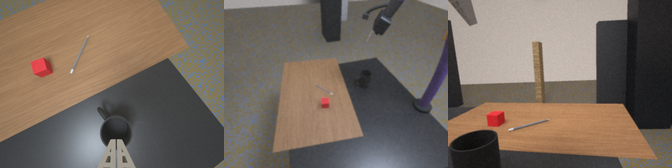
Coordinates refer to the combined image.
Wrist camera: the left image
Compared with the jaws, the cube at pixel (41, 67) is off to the left.
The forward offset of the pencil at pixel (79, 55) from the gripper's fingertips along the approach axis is 32.5cm.
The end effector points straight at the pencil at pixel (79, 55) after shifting 11.7cm to the left and 6.9cm up.
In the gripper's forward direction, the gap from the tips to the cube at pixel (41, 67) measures 27.3cm.
